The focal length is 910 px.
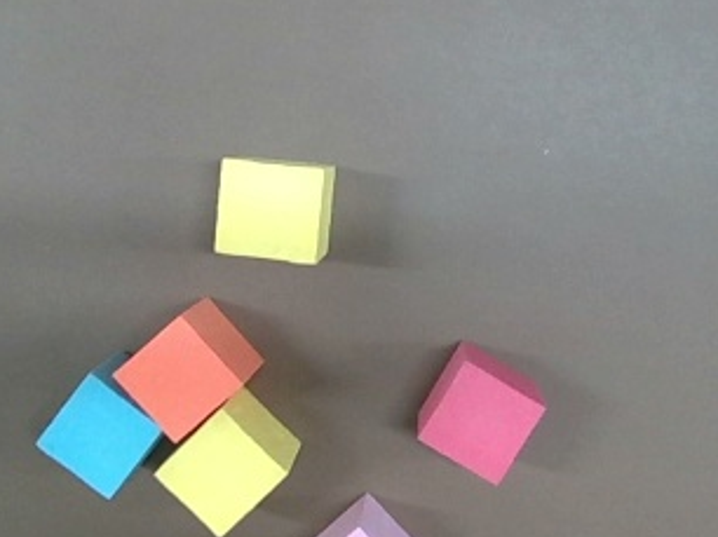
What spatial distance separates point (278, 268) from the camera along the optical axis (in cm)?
62.0

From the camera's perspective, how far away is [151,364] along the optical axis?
1.886ft

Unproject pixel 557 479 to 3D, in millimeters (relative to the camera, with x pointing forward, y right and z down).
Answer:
(619, 137, 145)

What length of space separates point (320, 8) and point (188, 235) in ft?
0.574

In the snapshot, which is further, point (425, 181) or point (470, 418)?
point (425, 181)

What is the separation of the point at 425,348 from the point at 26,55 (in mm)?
330

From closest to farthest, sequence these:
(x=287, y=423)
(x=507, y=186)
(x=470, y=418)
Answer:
1. (x=470, y=418)
2. (x=507, y=186)
3. (x=287, y=423)

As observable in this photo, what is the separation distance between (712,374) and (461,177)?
215 millimetres

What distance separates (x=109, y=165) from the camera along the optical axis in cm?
62.1

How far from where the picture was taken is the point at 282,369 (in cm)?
63.0

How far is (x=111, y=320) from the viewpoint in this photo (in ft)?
2.089

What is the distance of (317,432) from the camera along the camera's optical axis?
634mm

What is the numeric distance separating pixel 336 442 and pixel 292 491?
0.158 ft

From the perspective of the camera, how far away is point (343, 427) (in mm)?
631

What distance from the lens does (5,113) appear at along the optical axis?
0.623 m

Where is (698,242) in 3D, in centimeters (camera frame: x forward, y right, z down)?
(58.6, 22.5, -1.7)

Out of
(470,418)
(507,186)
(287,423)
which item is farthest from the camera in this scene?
(287,423)

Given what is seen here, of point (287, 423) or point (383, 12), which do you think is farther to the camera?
point (287, 423)

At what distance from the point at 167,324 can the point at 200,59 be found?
7.10 inches

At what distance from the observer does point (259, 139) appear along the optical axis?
1.996 feet

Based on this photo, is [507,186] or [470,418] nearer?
[470,418]

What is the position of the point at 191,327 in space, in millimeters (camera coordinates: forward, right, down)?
(569, -102, 36)

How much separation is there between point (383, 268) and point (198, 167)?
14.1cm
